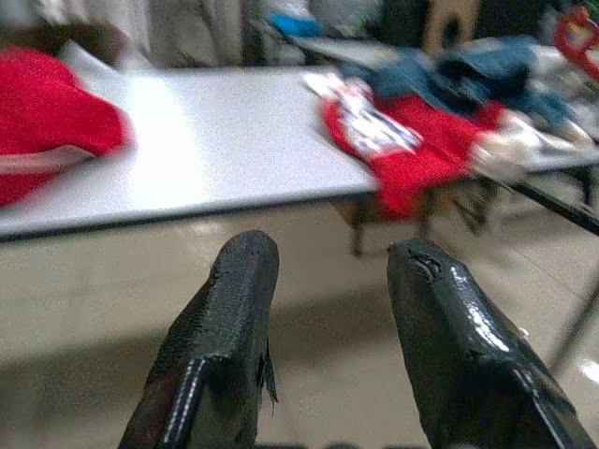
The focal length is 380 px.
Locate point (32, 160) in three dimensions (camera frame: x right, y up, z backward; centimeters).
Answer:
(-24.9, 6.1, -35.5)

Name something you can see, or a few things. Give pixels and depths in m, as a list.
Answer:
- red garment (412, 159): 0.456 m

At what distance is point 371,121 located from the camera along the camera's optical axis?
0.556 metres

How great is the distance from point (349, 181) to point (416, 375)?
38.7 cm

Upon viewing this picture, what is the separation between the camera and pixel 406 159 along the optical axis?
1.493ft

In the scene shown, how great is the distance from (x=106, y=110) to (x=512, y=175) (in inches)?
18.99

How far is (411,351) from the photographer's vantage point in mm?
79

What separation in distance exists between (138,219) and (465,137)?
38.6 cm

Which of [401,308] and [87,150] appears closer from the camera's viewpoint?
[401,308]

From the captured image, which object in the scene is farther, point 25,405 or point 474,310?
point 25,405

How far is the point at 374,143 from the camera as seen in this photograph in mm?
502

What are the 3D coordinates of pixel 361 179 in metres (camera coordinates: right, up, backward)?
(0.071, 0.056, -0.458)

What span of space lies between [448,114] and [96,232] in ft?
1.460

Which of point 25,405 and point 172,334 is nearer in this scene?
point 172,334

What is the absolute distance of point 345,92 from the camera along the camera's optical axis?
61.4 cm

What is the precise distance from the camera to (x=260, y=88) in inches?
34.33

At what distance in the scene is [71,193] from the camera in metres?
0.389

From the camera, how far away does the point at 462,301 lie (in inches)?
2.65
